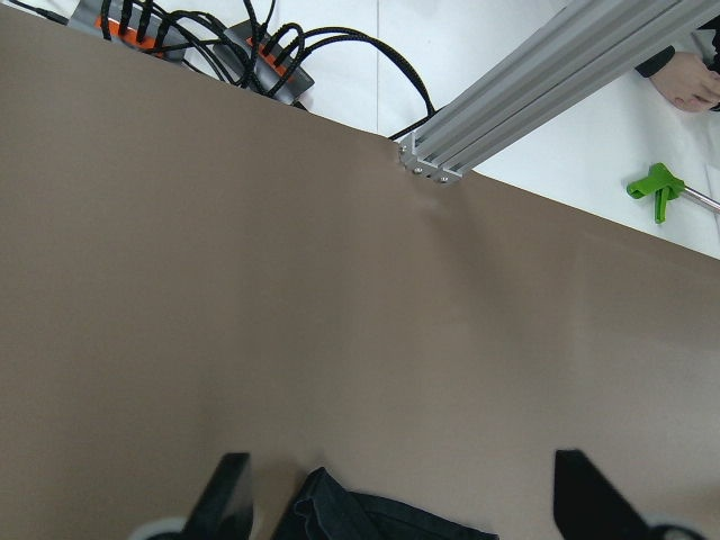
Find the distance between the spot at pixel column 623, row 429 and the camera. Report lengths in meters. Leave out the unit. 0.61
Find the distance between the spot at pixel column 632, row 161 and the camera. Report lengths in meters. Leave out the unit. 0.94
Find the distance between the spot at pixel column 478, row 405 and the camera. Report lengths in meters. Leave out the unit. 0.50
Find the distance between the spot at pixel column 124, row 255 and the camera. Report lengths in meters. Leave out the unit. 0.37
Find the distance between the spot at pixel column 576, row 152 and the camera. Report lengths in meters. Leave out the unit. 0.85
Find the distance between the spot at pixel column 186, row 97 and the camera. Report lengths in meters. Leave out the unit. 0.43
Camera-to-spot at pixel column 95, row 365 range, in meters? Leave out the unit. 0.34
